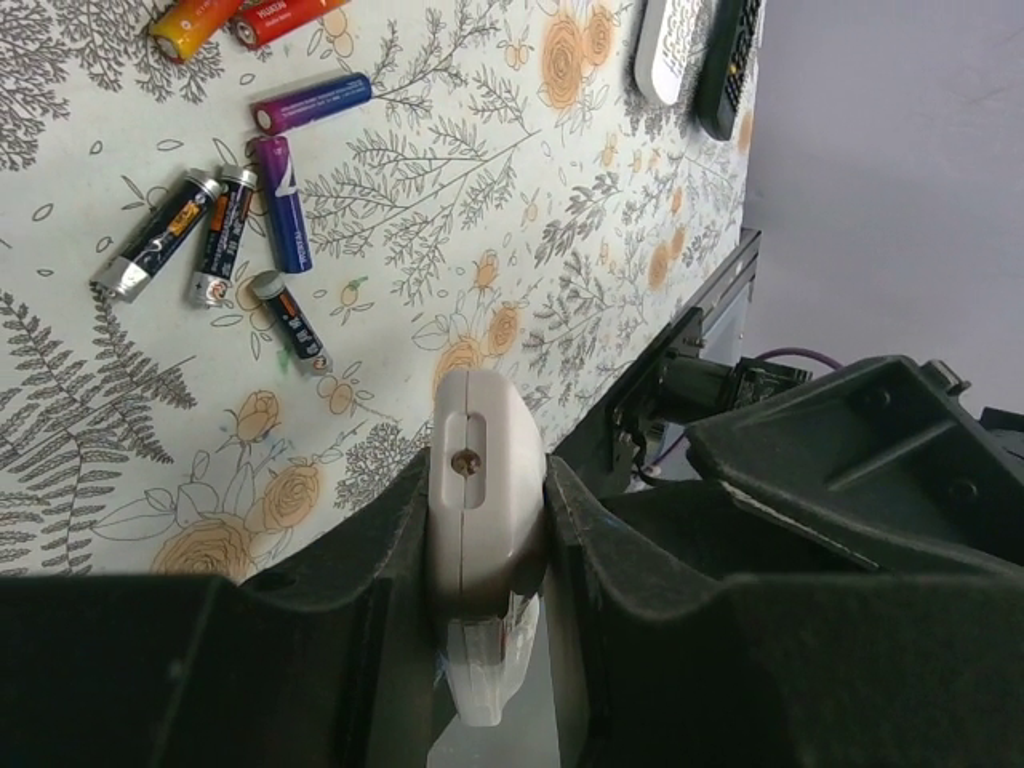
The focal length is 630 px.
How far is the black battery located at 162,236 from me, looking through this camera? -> 6.7 inches
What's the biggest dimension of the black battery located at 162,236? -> 1.7 inches
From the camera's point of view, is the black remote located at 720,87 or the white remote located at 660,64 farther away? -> the black remote
